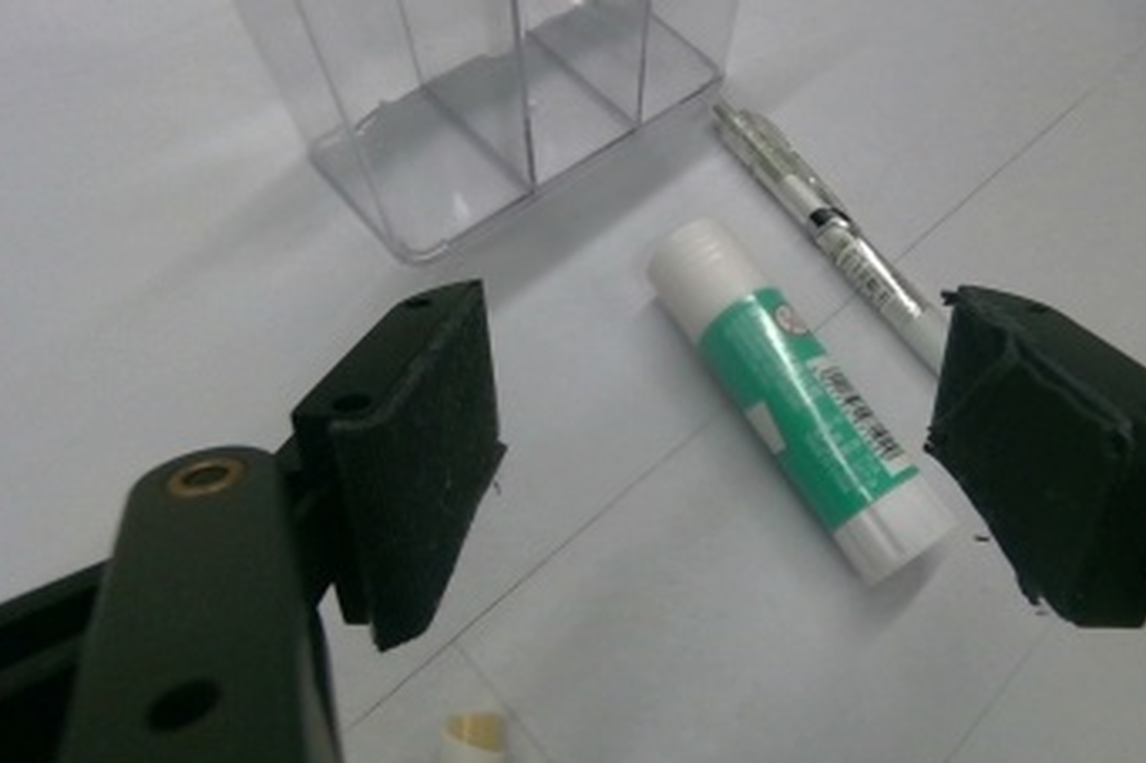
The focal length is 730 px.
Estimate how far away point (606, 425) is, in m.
0.186
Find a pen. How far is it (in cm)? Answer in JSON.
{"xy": [754, 142], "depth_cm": 22.6}
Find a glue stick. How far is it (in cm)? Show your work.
Pixel: (855, 475)
Opposite edges: (675, 232), (914, 557)
Apparent size = sqrt((914 - 675)^2 + (557 - 232)^2) = 403 px
True size: about 9.6 cm
Depth = focal length * true size / apparent size = 730 * 9.6 / 403 = 17.4 cm
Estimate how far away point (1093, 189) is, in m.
0.238
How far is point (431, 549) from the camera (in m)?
0.091
